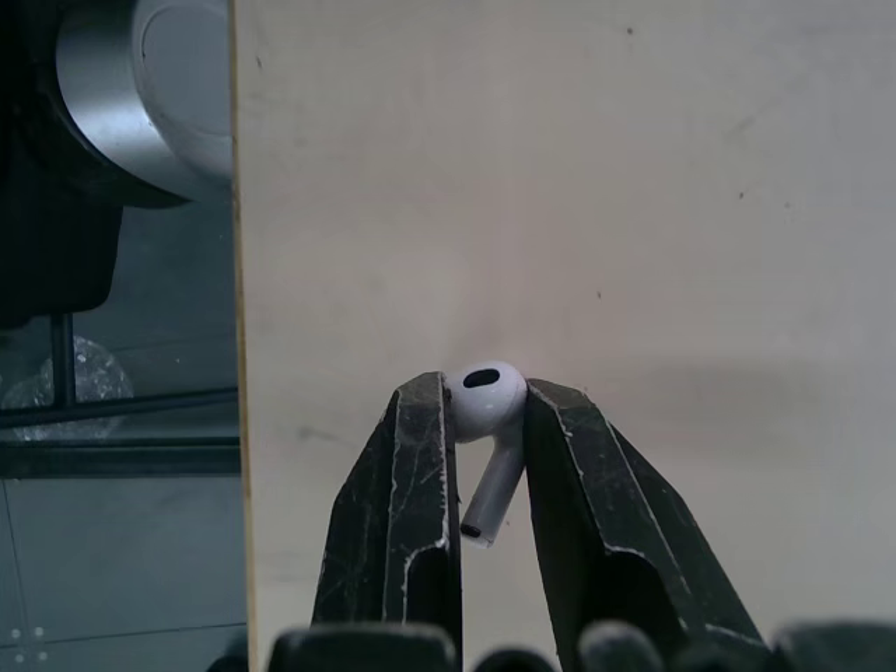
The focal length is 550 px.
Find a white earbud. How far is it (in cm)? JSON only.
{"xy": [490, 388], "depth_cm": 9.8}
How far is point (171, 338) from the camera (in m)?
0.80
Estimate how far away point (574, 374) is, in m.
0.10
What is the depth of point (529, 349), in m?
0.10
